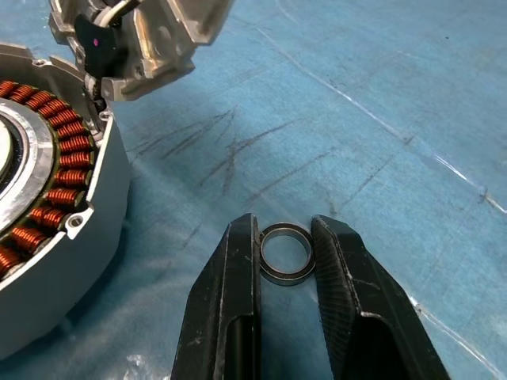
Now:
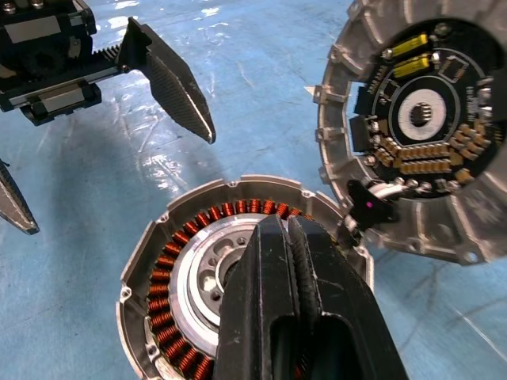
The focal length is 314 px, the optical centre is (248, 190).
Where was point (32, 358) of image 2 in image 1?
out of view
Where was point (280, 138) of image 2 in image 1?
hidden
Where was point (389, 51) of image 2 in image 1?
out of view
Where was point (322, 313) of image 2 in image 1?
on the gripper
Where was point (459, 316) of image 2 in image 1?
[255, 193]
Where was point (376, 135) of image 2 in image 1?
out of view
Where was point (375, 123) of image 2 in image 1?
out of view
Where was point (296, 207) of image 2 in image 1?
[34, 86]
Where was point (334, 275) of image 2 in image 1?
on the gripper
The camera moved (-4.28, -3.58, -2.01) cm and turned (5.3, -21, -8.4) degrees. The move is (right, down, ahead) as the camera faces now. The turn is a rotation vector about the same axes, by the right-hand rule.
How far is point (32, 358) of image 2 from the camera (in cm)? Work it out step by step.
Match in image 1: out of view, so can't triangulate
Depth by eye ~ 13.2 cm
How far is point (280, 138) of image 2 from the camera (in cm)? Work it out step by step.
Match in image 1: hidden, so can't triangulate
Depth by eye ~ 20.2 cm
